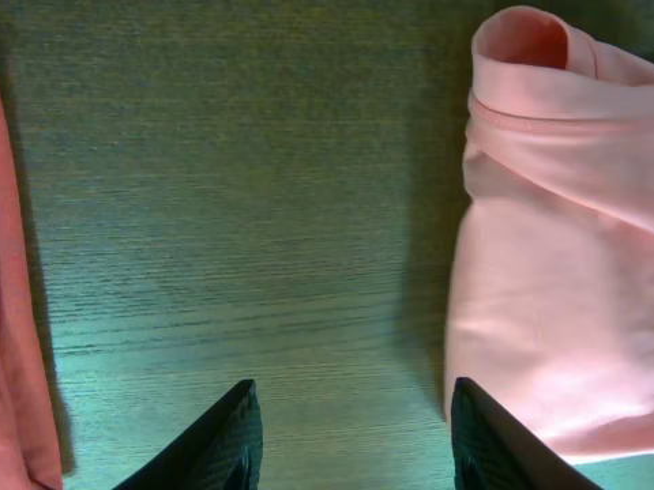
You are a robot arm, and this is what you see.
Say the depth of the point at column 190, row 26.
The range from the camera to the point at column 190, row 26 is 16.4 cm.

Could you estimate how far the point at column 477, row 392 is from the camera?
In camera coordinates, the point at column 477, row 392 has a depth of 8.2 cm.

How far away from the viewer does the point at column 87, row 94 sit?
The camera is separated from the point at column 87, row 94 by 17.2 cm.

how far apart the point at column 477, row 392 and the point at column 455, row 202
The 3D distance between the point at column 477, row 392 and the point at column 455, row 202 comes to 12.9 cm.

